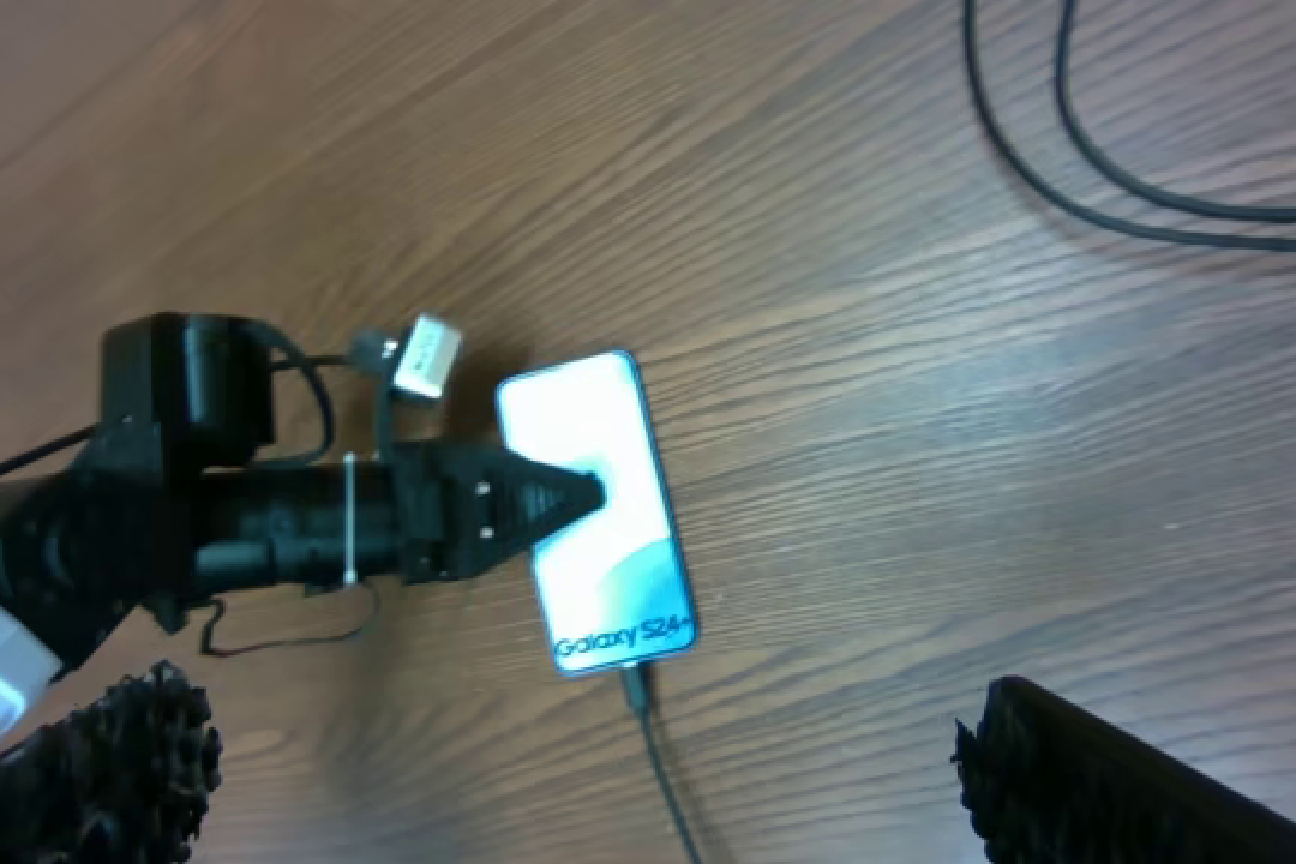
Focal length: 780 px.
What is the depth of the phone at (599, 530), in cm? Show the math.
Physical span: about 16.0 cm
Edge pixels: (562, 365), (629, 660)
Apparent span = sqrt((629 - 562)^2 + (660 - 365)^2) = 303 px
Depth = focal length * physical span / apparent span = 780 * 16.0 / 303 = 41.2 cm
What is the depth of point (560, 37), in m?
0.442
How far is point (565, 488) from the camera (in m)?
0.389
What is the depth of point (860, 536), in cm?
36.6
